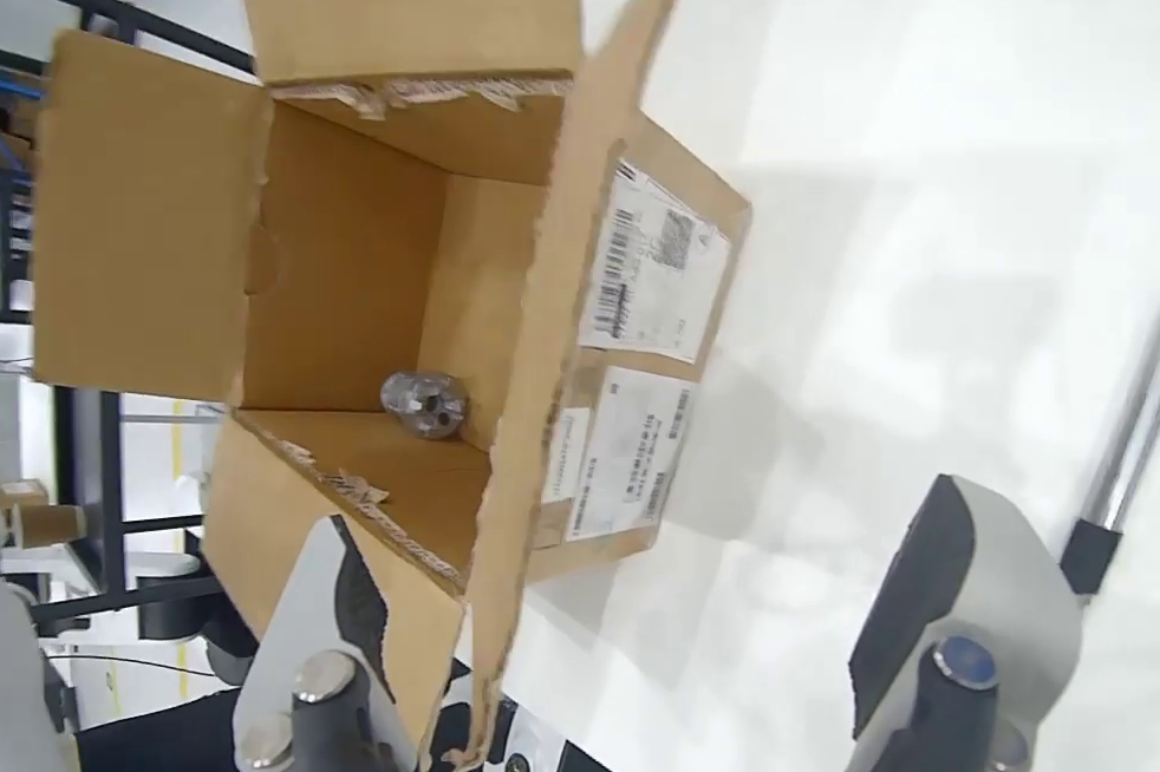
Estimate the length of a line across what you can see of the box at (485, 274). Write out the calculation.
Real size: about 42.5 cm
Edge pixels: (147, 52), (689, 409)
Size in the image = sqrt((689 - 147)^2 + (409 - 52)^2) = 649 px
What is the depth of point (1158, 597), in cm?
25.2
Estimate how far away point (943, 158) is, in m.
0.293
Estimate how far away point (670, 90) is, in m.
0.382
